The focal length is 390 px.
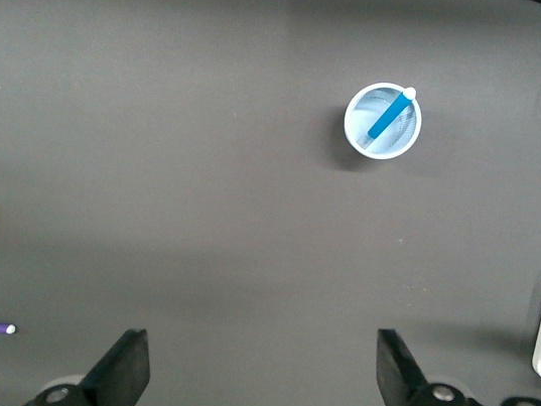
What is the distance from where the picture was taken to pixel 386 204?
0.57m

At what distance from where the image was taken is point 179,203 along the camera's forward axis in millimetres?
604

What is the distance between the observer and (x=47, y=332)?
2.174ft

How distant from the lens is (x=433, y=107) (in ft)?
1.78

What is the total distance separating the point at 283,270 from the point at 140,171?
267mm

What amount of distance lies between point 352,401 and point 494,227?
35.0 centimetres

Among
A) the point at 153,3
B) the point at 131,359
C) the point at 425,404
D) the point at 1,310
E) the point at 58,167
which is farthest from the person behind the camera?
the point at 1,310

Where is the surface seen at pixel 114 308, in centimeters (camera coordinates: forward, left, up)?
(64.2, 25.6, -17.4)

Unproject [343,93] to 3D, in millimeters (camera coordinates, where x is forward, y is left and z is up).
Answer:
(555, -104, 157)

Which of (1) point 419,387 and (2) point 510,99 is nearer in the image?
(1) point 419,387

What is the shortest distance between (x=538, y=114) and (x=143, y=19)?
579mm

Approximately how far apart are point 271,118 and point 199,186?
5.88 inches

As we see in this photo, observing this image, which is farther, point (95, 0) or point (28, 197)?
point (28, 197)

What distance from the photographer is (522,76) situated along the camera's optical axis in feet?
1.72

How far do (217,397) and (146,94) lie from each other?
498 millimetres

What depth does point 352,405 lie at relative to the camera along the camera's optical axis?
62.0 cm

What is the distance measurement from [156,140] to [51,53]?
0.21 meters

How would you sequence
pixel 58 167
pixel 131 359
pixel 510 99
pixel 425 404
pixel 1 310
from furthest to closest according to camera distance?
pixel 1 310 > pixel 58 167 > pixel 510 99 > pixel 131 359 > pixel 425 404

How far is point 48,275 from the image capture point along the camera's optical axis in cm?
64.7

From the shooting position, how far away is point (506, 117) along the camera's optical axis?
534 mm

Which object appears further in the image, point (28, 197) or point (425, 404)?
point (28, 197)

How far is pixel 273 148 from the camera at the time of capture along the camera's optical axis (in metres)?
0.58

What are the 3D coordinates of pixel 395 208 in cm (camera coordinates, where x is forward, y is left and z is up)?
(56.9, -18.4, -0.7)
